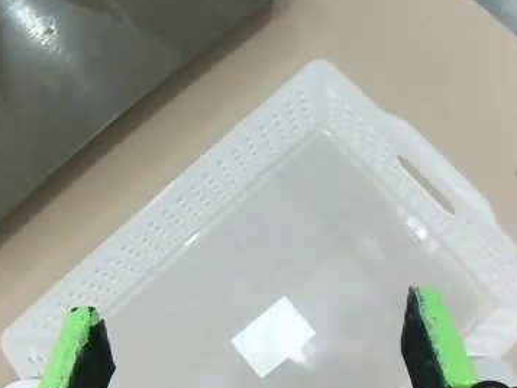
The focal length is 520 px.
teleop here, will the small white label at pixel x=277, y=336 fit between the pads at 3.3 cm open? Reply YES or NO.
NO

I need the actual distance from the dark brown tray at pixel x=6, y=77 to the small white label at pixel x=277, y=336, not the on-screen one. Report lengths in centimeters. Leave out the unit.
35

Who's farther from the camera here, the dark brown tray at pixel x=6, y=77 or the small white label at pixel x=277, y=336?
dark brown tray

